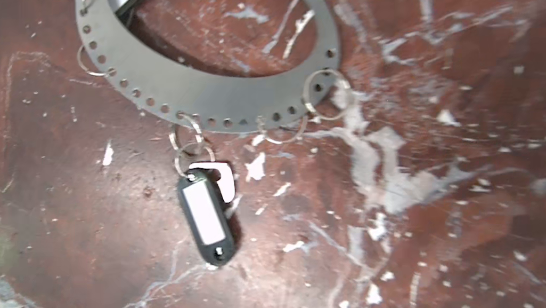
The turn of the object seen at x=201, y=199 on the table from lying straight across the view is 68°.
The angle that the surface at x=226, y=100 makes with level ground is 5°.
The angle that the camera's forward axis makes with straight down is 14°.
